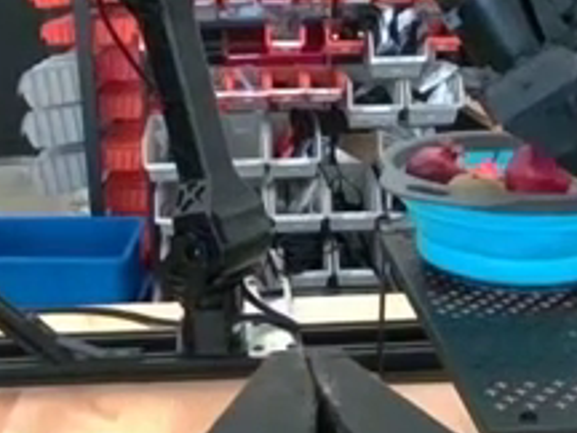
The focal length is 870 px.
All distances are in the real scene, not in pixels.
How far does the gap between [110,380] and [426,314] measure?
32.7 cm

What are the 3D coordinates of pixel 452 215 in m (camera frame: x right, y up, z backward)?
(0.107, 0.001, -0.582)

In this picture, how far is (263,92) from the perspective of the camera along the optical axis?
2294 mm

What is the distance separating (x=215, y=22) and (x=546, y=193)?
1821 millimetres

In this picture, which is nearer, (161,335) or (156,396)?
(156,396)

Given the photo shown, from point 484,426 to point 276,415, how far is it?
39.0 centimetres

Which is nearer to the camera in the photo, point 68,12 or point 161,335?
point 161,335

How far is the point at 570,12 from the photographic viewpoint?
56.1 centimetres

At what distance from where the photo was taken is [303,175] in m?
2.355

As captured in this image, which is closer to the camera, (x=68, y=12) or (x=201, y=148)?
(x=201, y=148)

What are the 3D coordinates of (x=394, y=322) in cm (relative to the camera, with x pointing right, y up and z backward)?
(10.1, -10.4, -85.1)

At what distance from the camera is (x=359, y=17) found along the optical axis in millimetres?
2303

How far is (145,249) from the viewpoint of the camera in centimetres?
251.8

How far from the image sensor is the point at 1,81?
4.373m

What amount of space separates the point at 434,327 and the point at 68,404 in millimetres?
347

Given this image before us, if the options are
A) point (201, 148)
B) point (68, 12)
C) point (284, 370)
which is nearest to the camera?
point (284, 370)

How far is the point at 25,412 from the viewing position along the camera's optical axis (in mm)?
718

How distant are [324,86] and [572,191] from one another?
1.756m

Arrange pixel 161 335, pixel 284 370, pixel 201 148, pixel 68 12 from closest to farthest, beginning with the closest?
pixel 284 370, pixel 201 148, pixel 161 335, pixel 68 12

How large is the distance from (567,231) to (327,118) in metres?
1.814

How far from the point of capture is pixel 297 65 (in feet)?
7.710

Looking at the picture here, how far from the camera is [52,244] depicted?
100.04 inches

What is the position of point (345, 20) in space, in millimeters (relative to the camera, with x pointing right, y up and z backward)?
(147, 520, -2315)
